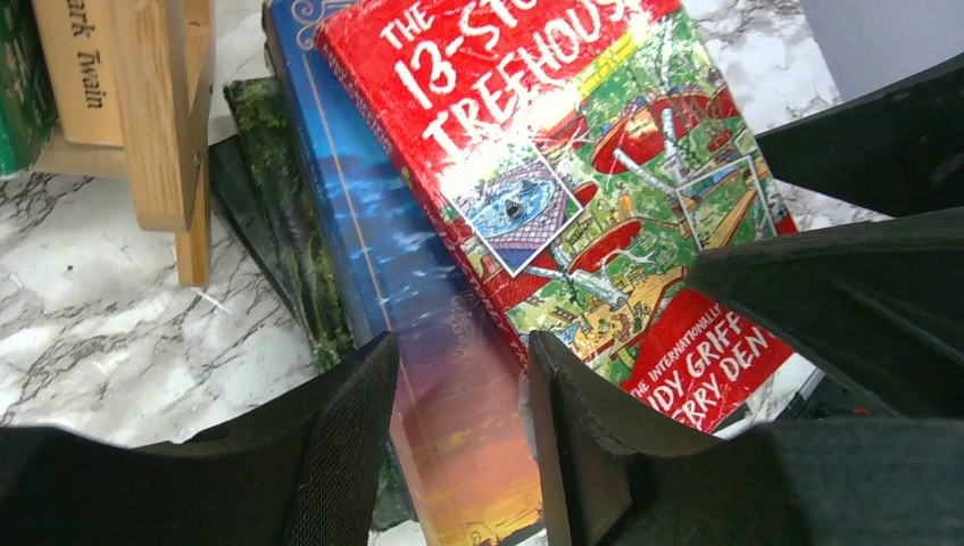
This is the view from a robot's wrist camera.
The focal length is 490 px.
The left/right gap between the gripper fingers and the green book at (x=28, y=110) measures 10.7 centimetres to the left.
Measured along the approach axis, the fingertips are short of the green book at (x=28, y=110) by 3.0 centimetres.
